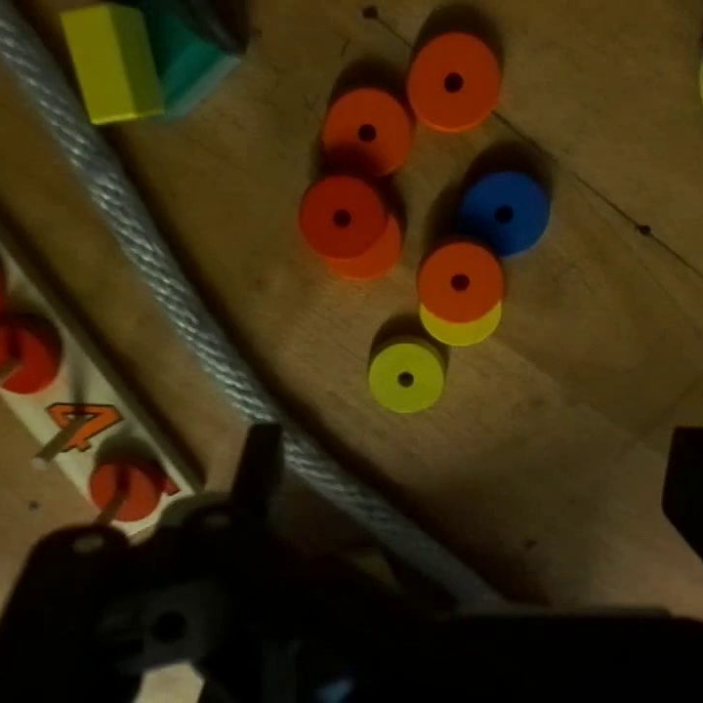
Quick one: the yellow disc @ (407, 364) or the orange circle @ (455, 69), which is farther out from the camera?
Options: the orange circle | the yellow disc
the yellow disc
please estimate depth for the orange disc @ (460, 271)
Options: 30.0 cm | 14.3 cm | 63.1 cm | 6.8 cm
30.0 cm
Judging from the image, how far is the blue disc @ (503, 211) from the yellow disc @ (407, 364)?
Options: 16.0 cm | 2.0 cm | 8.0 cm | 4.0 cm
8.0 cm
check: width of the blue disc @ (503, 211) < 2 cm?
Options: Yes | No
No
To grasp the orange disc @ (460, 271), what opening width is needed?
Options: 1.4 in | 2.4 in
1.4 in
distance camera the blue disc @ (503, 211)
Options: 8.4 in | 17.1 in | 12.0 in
12.0 in
